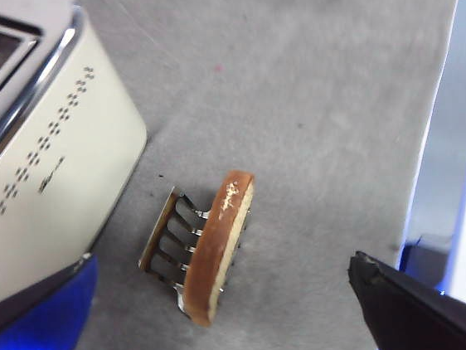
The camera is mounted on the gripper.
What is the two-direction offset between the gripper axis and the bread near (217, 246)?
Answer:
5 mm left and 50 mm down
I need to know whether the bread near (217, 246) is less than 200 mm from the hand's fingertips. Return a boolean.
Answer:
true
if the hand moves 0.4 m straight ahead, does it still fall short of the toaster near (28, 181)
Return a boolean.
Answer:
false
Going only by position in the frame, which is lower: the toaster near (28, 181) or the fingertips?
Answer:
the fingertips
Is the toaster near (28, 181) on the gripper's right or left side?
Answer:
left
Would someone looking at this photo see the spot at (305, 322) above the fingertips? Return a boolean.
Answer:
false
